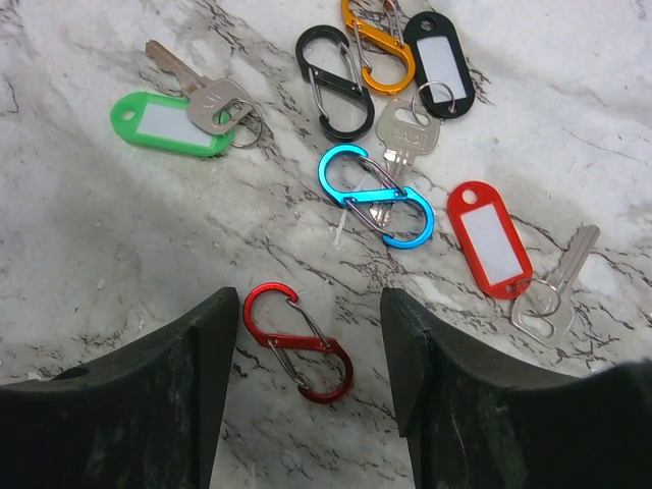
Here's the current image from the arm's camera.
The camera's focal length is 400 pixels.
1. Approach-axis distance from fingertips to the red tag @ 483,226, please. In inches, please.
Still 1.0 inches.
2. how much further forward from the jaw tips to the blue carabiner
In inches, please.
About 1.2 inches along the axis.
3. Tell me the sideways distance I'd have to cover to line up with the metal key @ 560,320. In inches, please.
Best guess: 3.8 inches to the right.
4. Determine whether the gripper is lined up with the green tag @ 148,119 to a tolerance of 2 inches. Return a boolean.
False
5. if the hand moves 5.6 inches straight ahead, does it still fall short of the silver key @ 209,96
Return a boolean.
False
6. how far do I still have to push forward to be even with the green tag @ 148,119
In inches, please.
I'd say 2.4 inches.
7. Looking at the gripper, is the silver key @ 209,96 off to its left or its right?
Left, that's it.
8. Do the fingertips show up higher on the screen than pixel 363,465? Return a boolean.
True.
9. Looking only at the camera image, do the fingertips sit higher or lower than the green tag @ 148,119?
The fingertips are lower in the camera image.
